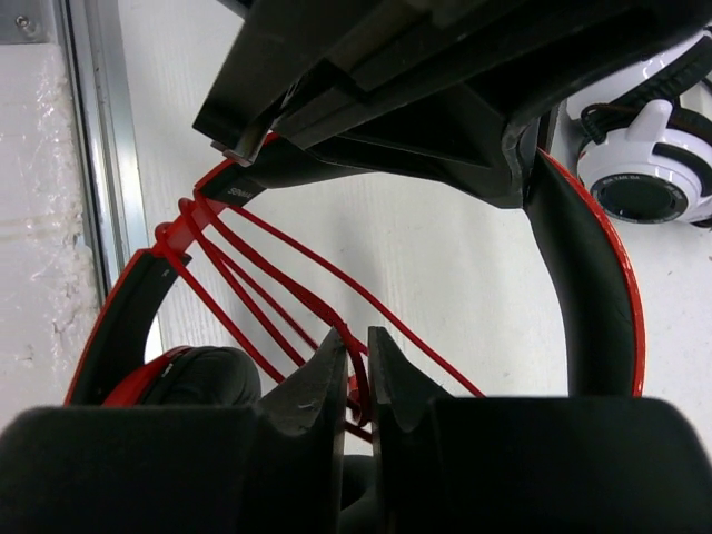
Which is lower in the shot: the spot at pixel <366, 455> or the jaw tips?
The spot at pixel <366, 455>
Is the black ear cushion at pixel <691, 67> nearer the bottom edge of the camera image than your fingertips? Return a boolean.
False
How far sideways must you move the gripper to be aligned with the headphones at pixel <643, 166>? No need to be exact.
Right by 8 inches
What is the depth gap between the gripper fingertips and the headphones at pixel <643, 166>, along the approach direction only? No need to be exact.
7 inches
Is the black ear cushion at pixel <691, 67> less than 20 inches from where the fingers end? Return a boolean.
True
